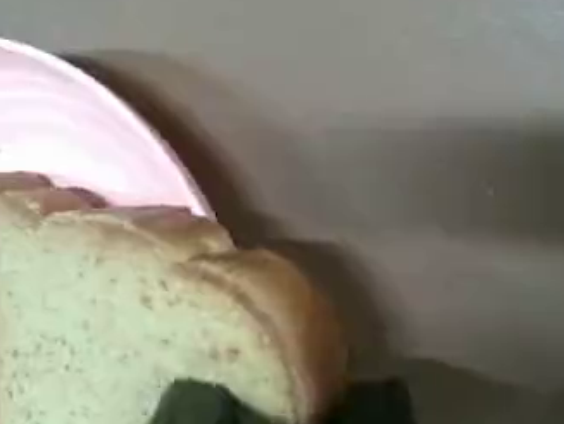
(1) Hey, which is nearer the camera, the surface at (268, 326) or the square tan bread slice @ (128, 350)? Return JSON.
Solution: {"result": "surface at (268, 326)"}
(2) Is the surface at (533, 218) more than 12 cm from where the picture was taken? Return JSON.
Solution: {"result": true}
